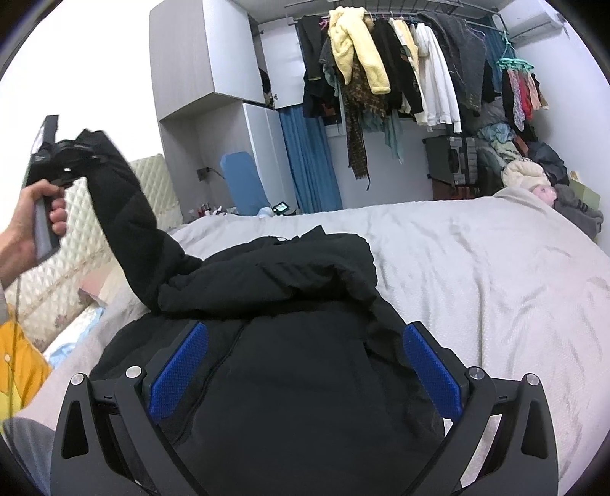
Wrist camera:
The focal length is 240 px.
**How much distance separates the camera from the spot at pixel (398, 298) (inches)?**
Approximately 16.1 inches.

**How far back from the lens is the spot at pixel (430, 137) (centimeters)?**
Approximately 186.7 centimeters.

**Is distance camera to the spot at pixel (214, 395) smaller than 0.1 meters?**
No.

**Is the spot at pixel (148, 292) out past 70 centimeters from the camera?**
No.

